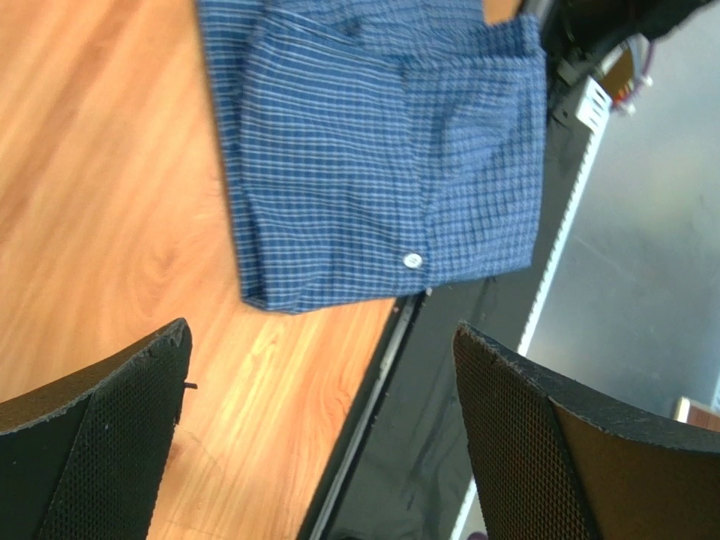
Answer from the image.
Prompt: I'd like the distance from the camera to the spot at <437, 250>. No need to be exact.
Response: 0.38 metres.

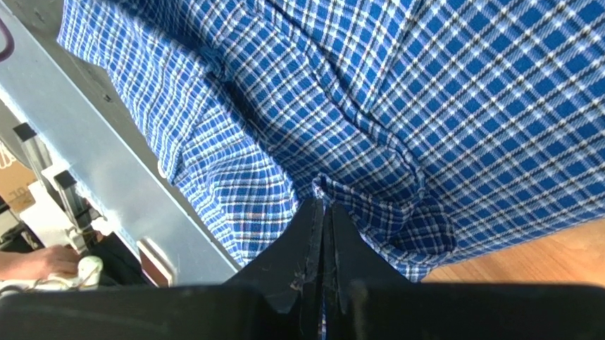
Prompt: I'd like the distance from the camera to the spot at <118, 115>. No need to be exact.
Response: 0.40 metres.

